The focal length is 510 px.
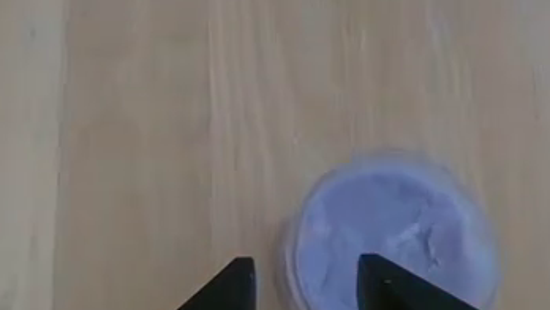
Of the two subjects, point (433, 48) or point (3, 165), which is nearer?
point (3, 165)

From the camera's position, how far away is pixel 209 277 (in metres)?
0.157

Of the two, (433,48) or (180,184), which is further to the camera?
(433,48)

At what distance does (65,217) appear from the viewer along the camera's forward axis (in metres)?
0.156

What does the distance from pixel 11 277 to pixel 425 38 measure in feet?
0.531

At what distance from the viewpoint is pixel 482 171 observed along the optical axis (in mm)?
180

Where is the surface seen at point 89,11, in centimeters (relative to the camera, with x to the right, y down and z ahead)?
(-6.5, -5.0, 17.8)

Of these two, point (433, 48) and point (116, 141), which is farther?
point (433, 48)

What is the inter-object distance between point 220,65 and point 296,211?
2.23 inches

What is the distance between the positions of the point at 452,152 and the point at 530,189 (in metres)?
0.030

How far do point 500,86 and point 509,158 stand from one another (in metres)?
0.027

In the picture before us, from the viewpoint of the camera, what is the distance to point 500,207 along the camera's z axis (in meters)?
0.177

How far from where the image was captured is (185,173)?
6.52 inches

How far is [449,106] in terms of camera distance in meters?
0.185

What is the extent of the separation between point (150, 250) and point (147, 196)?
0.056 feet

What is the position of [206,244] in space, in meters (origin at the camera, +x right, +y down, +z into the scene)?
(-0.022, 0.028, 0.160)

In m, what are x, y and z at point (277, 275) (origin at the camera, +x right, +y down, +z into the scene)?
(0.001, 0.038, 0.160)

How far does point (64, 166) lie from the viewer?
0.527ft

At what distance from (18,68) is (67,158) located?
3.6 centimetres

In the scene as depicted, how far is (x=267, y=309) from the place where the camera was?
6.19 inches

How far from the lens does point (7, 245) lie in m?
0.151
